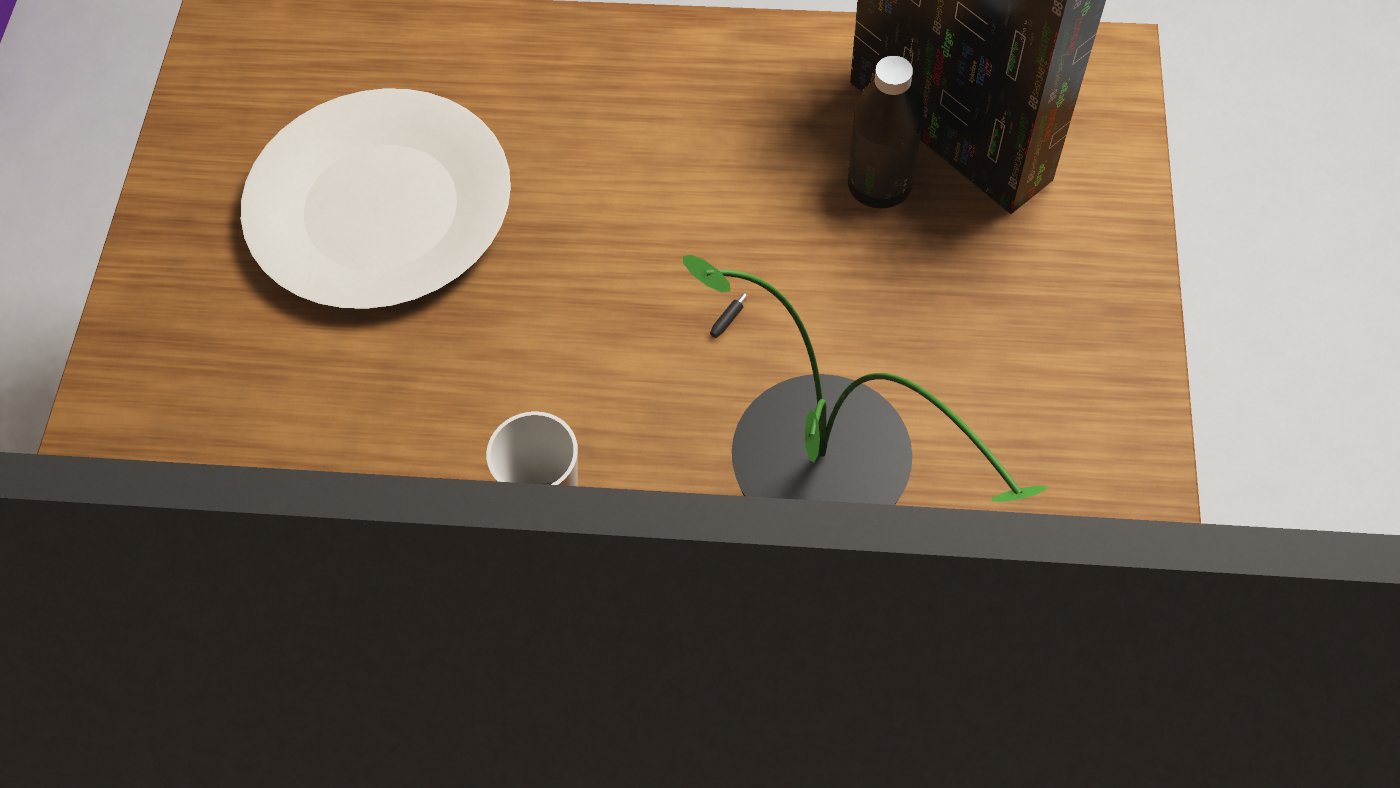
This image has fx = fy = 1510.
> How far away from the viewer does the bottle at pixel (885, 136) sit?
1.26 metres
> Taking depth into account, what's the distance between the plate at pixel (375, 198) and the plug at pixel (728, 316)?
0.34 metres
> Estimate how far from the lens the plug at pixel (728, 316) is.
1.29 metres
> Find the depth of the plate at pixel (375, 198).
1.37 metres
